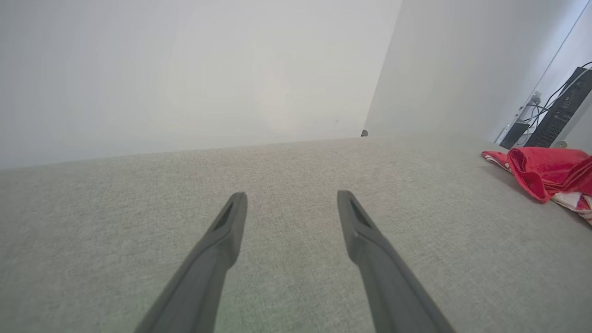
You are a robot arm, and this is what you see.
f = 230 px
- how much farther is the spot at (390, 36) compared to the spot at (229, 155)
A) 173 mm B) 446 mm C) 277 mm D) 716 mm
- C) 277 mm
- So how far is the spot at (500, 310) from the spot at (390, 36)?
A) 591 mm B) 418 mm C) 837 mm
- A) 591 mm
- Now find how far the spot at (229, 155) is from the spot at (75, 32).
A) 320 mm B) 1219 mm C) 625 mm
- A) 320 mm
- Compute the norm of the vector from the spot at (51, 184) to the spot at (297, 168).
A) 1095 mm B) 249 mm C) 522 mm
- B) 249 mm
- Which has the larger distance to the camera, the spot at (75, 32) or the spot at (297, 168)?
A) the spot at (297, 168) B) the spot at (75, 32)
- B) the spot at (75, 32)
